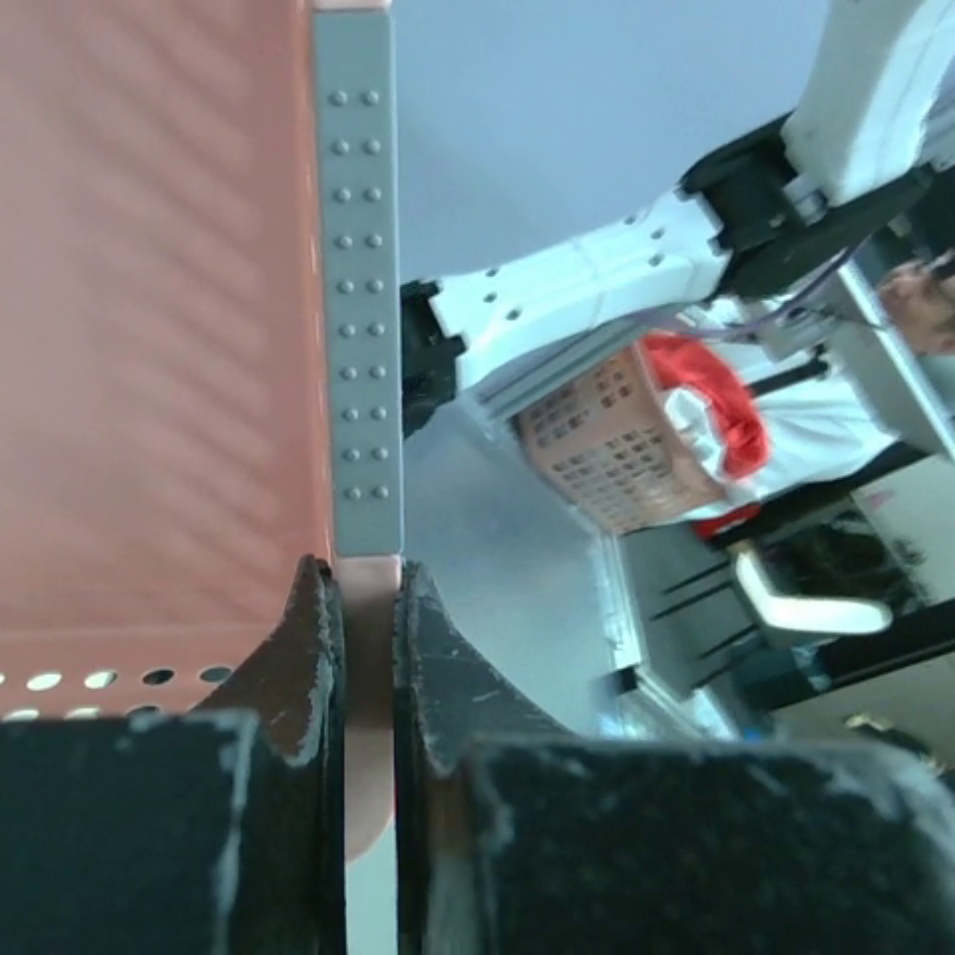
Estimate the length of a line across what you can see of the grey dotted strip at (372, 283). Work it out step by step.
Real size ≈ 1.0 cm
Edges: (327, 285), (397, 283)
Apparent size = √((397 − 327)² + (285 − 283)²) = 70 px
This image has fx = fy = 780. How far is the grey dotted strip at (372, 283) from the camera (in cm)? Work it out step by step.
Depth = focal length × real size / apparent size = 780 × 1.0 / 70 = 11.1 cm
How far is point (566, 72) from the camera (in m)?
0.693
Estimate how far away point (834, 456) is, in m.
1.538
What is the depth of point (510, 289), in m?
0.508
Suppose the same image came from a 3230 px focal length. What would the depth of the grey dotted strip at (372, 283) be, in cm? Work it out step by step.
Depth = focal length × real size / apparent size = 3230 × 1.0 / 70 = 46.1 cm
